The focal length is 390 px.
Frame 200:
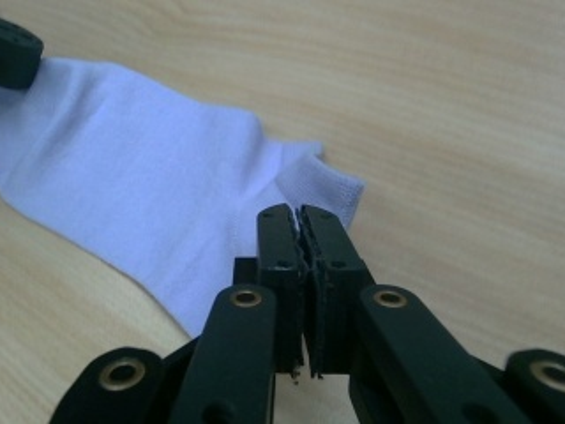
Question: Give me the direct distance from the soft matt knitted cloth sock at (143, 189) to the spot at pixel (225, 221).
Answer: Roughly 1.7in

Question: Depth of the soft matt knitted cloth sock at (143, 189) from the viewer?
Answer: Roughly 6.2in

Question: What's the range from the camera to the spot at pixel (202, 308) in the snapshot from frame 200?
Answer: Roughly 4.4in

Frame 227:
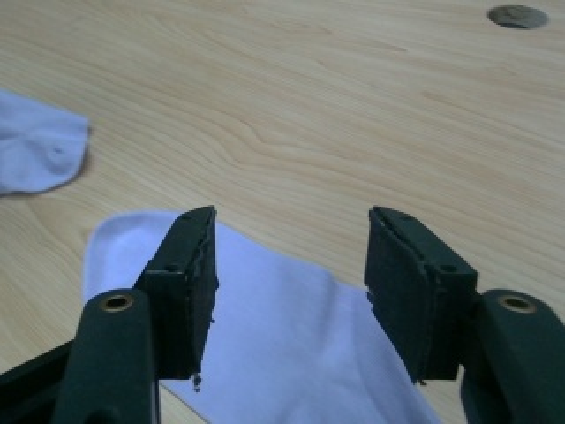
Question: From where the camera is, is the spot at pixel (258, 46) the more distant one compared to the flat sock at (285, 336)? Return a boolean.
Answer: True

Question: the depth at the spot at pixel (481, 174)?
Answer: Roughly 9.2in

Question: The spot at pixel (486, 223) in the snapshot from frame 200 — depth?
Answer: Roughly 5.8in

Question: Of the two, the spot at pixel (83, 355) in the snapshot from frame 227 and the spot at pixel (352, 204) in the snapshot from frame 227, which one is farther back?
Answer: The spot at pixel (352, 204) in the snapshot from frame 227

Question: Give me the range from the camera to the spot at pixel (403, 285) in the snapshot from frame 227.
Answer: Roughly 3.2in

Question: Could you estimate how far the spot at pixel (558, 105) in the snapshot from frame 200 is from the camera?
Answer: Roughly 7.0in

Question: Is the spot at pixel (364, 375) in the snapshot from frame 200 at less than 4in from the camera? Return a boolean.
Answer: True

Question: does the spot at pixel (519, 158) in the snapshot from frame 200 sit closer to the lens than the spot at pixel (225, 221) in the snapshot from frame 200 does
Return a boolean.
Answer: False

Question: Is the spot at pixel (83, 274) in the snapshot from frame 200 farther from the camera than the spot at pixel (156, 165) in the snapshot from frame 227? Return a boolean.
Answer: False

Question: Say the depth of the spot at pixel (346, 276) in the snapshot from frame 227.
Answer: Roughly 7.6in

